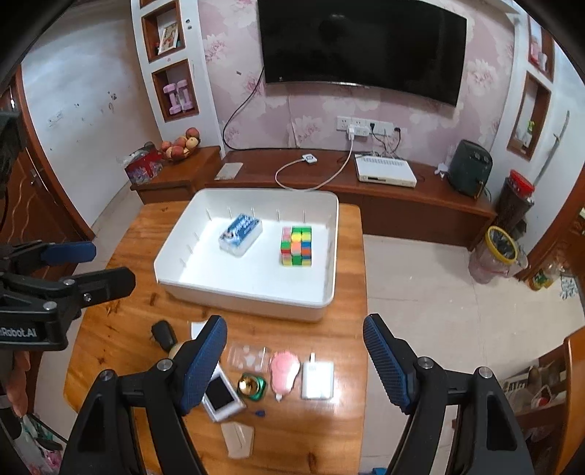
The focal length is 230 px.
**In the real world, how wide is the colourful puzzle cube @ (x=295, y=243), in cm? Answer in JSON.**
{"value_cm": 5}

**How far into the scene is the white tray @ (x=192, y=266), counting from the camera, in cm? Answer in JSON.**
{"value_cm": 43}

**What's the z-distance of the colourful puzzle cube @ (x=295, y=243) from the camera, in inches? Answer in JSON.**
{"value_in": 15}

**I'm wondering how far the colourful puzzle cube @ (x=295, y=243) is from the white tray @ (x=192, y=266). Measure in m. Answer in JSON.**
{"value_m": 0.22}

